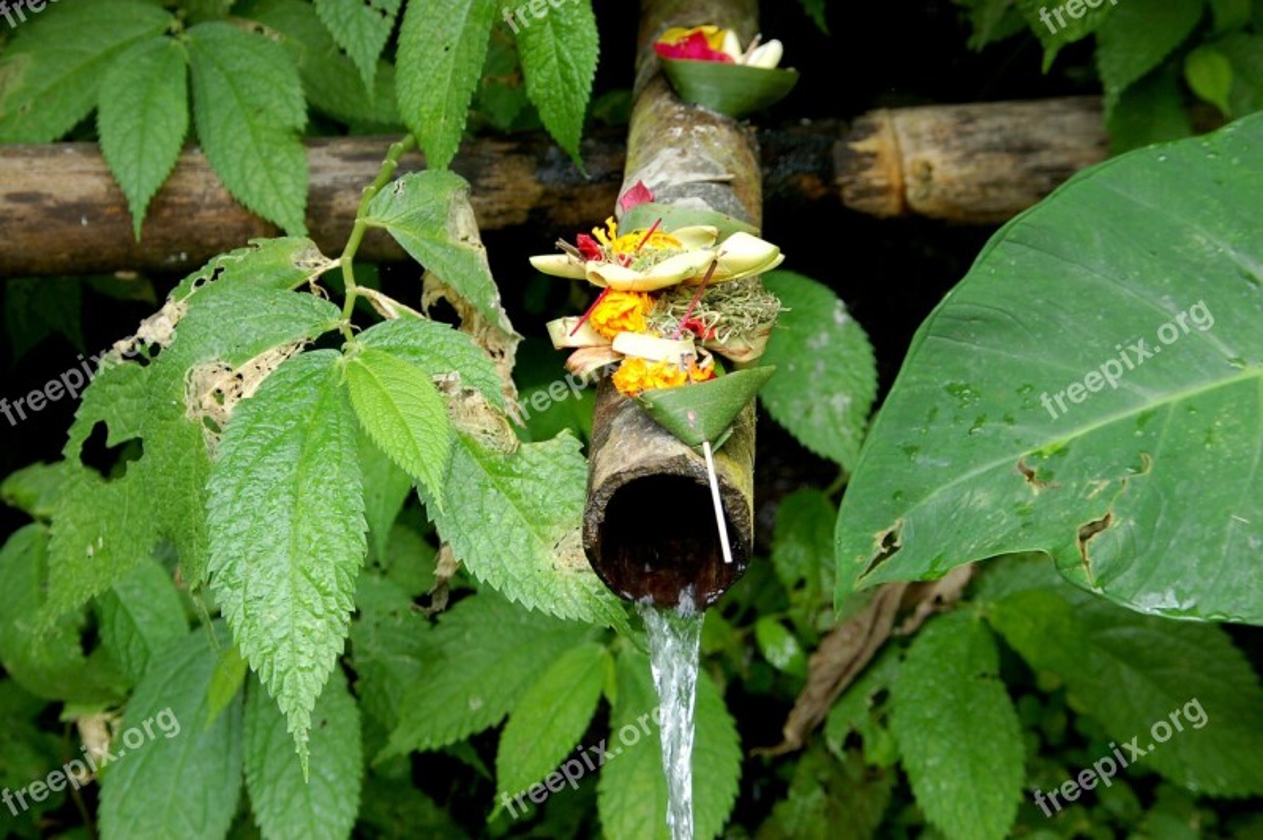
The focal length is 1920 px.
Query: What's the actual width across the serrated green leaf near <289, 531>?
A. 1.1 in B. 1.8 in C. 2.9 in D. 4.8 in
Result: C
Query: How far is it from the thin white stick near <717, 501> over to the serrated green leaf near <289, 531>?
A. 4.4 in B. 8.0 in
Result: B
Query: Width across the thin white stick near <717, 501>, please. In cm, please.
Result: 0.3 cm
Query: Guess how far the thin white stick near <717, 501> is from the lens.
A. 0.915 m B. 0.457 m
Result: A
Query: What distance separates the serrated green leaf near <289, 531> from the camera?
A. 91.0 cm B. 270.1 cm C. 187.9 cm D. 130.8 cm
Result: A
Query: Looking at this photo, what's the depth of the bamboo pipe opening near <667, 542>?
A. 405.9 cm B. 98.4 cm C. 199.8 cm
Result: B
